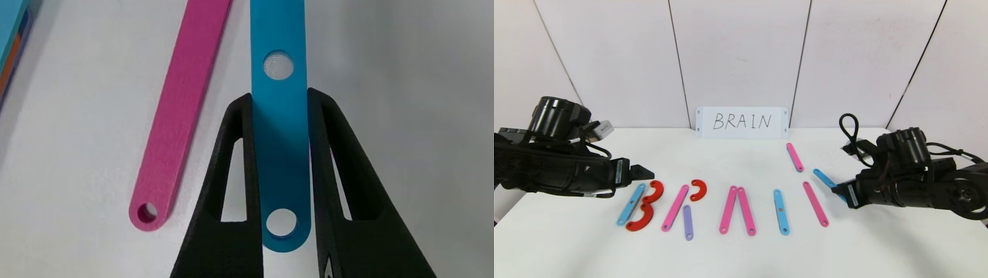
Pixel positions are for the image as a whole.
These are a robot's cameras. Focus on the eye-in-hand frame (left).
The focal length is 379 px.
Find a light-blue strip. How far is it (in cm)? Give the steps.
Pixel: (279, 24)
Edge pixels: (251, 80), (307, 79)
Apparent size = √((307 - 251)² + (80 - 79)²) = 56 px
True size ≈ 1.8 cm
Distance from the camera = focal length × true size / apparent size = 379 × 1.8 / 56 = 12.2 cm
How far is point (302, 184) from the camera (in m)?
0.12
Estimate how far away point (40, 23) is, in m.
0.18
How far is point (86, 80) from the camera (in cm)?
17.9
